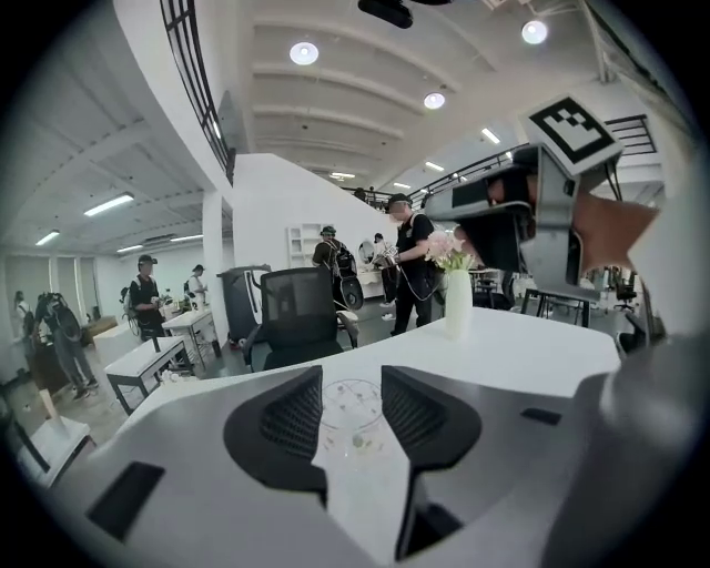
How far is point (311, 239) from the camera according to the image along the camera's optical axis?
143.32 inches

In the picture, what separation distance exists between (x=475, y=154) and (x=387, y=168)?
4.335 meters

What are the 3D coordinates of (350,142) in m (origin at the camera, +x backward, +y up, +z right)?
(-6.080, 6.216, -0.200)

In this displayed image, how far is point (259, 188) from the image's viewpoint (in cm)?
315.2

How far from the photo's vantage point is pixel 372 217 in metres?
4.410

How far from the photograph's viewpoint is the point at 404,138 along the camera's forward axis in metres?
5.913

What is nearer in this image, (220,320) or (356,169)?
(220,320)

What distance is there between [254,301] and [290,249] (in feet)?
5.435

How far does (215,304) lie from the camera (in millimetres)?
2268

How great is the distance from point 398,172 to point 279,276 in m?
8.732

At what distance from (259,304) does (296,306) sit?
1454 millimetres

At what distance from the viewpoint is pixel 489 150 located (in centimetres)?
496.8

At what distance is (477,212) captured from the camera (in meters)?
0.147

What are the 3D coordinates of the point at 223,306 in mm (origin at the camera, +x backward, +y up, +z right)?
(-2346, -366, -2147)

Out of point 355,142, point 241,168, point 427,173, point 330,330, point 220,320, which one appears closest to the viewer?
point 330,330

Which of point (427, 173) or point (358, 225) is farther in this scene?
point (427, 173)

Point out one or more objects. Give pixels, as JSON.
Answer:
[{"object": "cup", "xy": [353, 413]}]

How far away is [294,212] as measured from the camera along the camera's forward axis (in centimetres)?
348.5
